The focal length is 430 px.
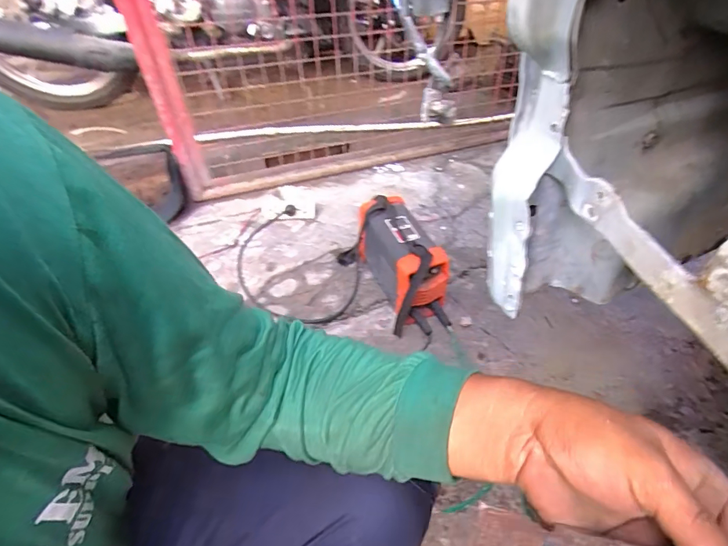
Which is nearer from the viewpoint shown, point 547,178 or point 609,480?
point 609,480

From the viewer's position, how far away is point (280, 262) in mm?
1115

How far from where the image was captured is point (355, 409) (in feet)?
0.989

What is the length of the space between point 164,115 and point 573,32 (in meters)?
1.121

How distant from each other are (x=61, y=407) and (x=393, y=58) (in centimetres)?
193.7

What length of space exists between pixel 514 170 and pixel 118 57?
1645 mm

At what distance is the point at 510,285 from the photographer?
48.0 centimetres

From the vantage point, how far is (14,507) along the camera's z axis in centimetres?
19.8

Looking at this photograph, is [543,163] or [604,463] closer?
[604,463]

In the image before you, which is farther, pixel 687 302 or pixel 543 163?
pixel 543 163

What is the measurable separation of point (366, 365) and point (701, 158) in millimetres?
466

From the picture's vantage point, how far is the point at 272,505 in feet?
1.186

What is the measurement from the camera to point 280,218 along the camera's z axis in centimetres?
124.8

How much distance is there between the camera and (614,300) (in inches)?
38.59

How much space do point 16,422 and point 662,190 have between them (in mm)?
558

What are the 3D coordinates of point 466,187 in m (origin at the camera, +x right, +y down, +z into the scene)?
(0.336, -0.276, 1.363)

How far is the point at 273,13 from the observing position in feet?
5.296

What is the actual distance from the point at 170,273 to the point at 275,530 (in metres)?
0.236

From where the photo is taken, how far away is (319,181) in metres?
1.412

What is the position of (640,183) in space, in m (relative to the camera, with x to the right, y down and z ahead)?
(0.303, -0.098, 0.442)

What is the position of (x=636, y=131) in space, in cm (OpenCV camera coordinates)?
(28.3, -14.7, 42.0)

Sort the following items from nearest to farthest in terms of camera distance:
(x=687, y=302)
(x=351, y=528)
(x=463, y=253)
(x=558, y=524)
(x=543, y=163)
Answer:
1. (x=558, y=524)
2. (x=687, y=302)
3. (x=351, y=528)
4. (x=543, y=163)
5. (x=463, y=253)

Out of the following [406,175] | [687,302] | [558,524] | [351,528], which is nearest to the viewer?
[558,524]
